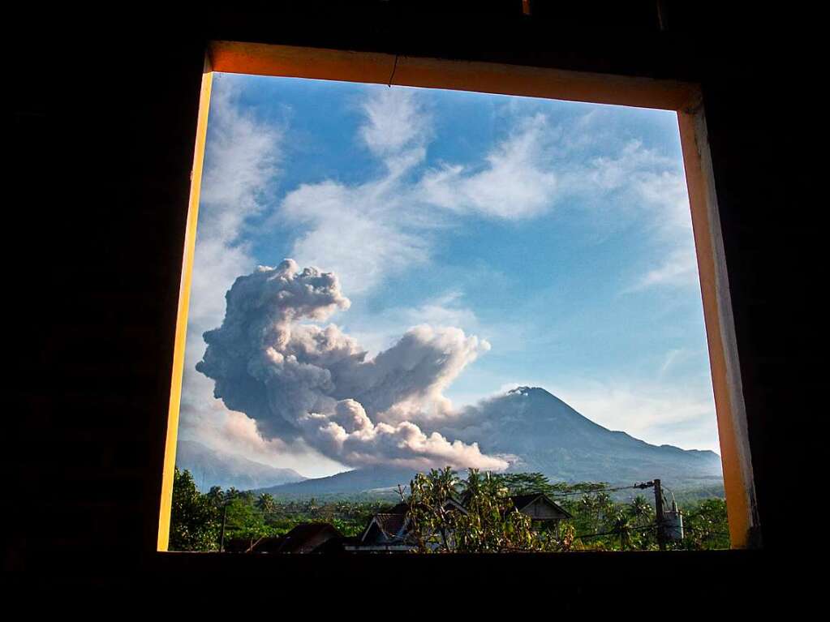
Operator: Which object has the greater depth, pixel (137, 264) or the window frame at (509, 86)?
Robot: the window frame at (509, 86)
Operator: Estimate the real-world distance between pixel (95, 485) and the window frame at (509, 86).
Robot: 1.31 metres
Operator: Calculate the distance from pixel (137, 264) to pixel (709, 120).
Robot: 1.36 metres
Operator: From this vantage point, how far off is pixel (95, 485)?
Robot: 1.55 metres
